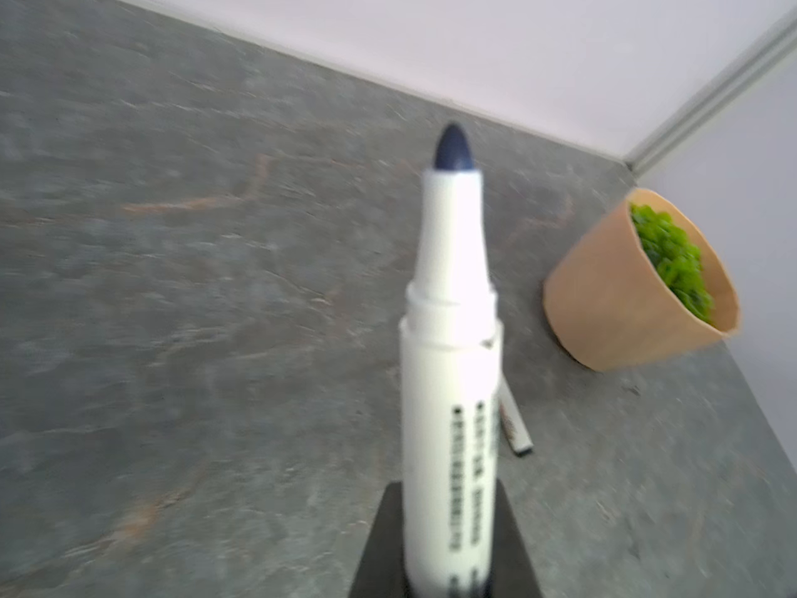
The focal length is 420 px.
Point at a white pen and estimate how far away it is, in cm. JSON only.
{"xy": [432, 439], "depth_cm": 5.6}
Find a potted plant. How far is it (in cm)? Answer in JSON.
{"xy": [640, 300], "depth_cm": 33.0}
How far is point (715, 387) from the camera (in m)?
0.525
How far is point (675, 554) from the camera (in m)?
0.356
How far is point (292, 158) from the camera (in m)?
0.351
